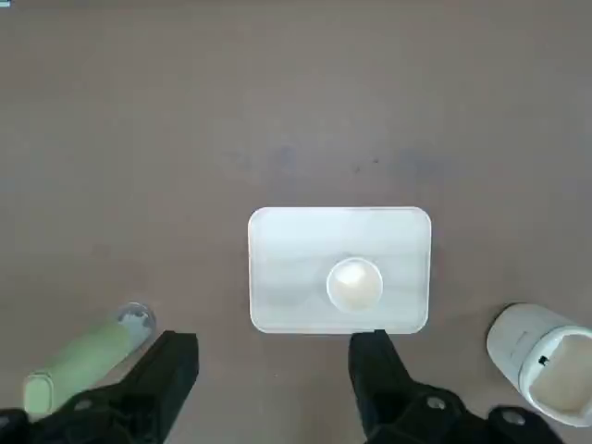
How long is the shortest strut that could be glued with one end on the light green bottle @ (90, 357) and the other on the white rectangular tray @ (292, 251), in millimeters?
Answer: 176
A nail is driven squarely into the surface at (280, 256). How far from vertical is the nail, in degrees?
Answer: 0
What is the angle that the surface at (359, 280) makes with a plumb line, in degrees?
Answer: 89
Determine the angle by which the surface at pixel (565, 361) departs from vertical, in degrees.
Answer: 79
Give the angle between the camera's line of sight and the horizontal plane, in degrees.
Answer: 84
